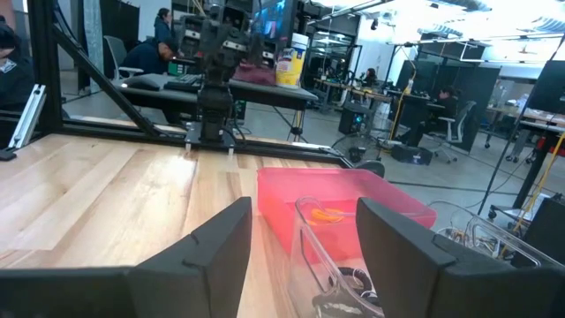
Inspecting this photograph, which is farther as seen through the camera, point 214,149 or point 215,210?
point 214,149

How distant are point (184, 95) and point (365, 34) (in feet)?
16.444

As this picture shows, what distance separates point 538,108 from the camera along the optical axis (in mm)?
2226

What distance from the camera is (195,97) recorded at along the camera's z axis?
104.8 cm

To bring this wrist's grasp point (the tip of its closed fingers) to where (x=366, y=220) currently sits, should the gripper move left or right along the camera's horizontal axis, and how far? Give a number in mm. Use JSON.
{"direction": "right", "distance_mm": 18}

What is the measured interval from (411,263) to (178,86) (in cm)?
117.4

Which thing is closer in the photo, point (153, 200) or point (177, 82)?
point (153, 200)

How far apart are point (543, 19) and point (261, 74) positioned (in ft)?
17.993

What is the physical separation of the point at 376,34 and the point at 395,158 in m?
2.391

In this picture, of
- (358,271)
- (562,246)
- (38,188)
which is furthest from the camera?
(562,246)

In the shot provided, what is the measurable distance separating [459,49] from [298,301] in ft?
19.024

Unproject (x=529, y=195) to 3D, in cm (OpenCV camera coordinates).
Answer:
(268.3, 37.7, 304.6)

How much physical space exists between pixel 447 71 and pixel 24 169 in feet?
18.874

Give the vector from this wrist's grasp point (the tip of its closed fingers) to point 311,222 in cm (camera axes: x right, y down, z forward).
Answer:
(3.0, 6.3, 27.0)

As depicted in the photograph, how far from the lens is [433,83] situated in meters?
4.926

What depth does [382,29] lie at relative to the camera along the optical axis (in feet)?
16.808

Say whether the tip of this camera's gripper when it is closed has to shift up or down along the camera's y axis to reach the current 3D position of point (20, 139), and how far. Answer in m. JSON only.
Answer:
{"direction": "up", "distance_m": 0.061}

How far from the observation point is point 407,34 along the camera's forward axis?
5.015 m

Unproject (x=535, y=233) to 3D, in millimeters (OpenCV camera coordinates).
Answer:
(1713, 490, 1899)

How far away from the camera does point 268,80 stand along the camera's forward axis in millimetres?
1140

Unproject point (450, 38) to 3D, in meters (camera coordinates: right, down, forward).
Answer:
(2.876, -2.060, 4.774)

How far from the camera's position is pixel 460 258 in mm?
62

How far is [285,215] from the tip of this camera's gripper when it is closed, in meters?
0.305

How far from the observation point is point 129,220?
40.4cm

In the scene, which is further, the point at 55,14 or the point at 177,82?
the point at 177,82

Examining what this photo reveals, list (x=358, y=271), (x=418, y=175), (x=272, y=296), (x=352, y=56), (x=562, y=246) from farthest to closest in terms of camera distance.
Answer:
(x=352, y=56) → (x=418, y=175) → (x=562, y=246) → (x=358, y=271) → (x=272, y=296)

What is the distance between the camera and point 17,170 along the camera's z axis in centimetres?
47.2
